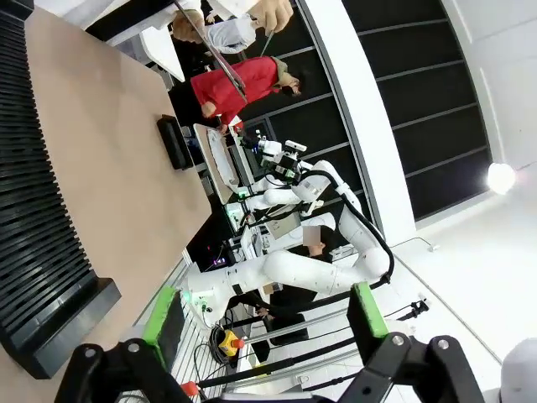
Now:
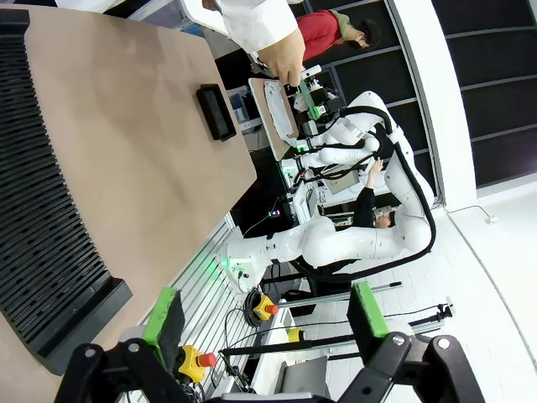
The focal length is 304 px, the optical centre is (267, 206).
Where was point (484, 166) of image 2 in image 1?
[420, 199]
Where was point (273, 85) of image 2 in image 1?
[215, 133]
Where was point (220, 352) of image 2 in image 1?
[196, 384]
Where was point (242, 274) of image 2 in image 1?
[206, 308]
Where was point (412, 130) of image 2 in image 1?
[346, 172]
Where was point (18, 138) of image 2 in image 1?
[11, 115]
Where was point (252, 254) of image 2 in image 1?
[215, 285]
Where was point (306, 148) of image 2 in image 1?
[248, 194]
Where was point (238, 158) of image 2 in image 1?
[195, 189]
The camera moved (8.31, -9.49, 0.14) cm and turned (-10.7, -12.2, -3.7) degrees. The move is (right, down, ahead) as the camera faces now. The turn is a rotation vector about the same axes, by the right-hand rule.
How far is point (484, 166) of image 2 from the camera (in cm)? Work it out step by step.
In image 1: (420, 199)
Lens distortion: too large to triangulate
Depth ≈ 427.9 cm
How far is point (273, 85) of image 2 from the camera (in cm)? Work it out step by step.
In image 1: (215, 133)
Lens distortion: too large to triangulate
Depth ≈ 247.4 cm
